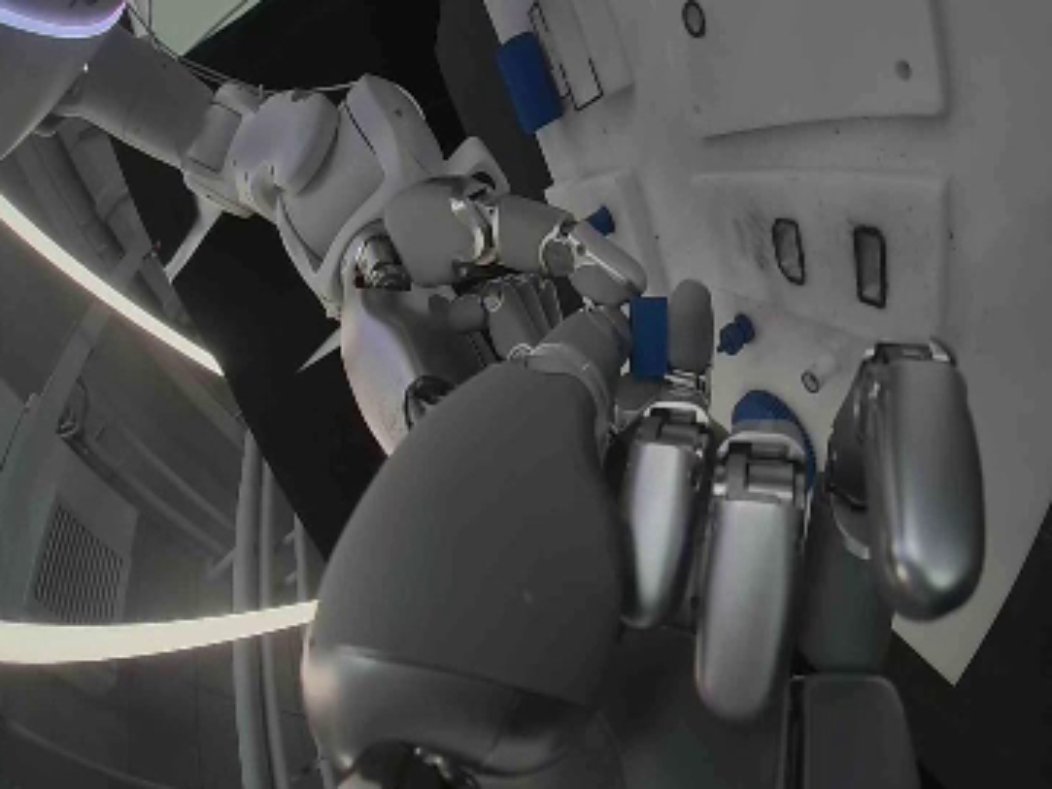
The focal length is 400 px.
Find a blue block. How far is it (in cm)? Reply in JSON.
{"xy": [531, 91], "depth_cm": 24.8}
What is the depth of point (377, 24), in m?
1.109
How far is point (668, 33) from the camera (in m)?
0.136
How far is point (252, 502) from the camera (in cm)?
249.0
